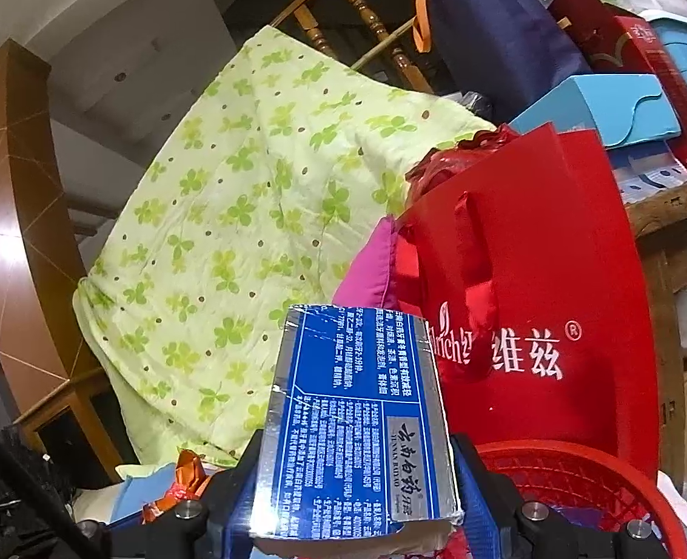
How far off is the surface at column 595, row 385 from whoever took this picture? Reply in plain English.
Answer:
From where the picture was taken, the surface at column 595, row 385 is about 0.195 m away.
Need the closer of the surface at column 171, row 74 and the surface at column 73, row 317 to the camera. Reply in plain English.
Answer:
The nearer to the camera, of the surface at column 171, row 74 and the surface at column 73, row 317, is the surface at column 73, row 317.
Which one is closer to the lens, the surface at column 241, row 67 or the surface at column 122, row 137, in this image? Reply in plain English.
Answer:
Between the surface at column 241, row 67 and the surface at column 122, row 137, the lens is nearest to the surface at column 241, row 67.
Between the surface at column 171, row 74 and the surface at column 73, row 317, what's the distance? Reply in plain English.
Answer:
The Euclidean distance from the surface at column 171, row 74 to the surface at column 73, row 317 measures 2.361 m.
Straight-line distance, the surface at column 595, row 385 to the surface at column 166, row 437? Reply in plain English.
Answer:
The real-world distance between the surface at column 595, row 385 and the surface at column 166, row 437 is approximately 1.266 m.
